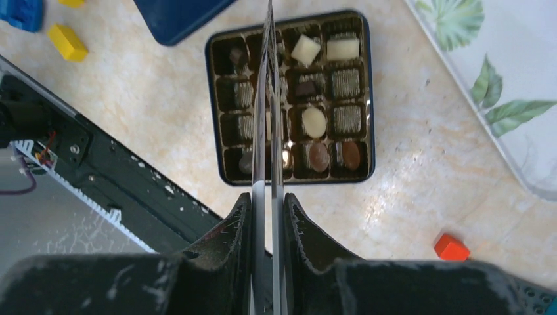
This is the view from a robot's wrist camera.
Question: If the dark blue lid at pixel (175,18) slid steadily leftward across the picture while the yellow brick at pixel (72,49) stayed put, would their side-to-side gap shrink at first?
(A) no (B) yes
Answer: B

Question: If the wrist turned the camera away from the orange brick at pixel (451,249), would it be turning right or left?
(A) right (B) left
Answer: B

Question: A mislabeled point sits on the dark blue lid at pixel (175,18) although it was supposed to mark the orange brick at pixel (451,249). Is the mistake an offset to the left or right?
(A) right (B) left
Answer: B

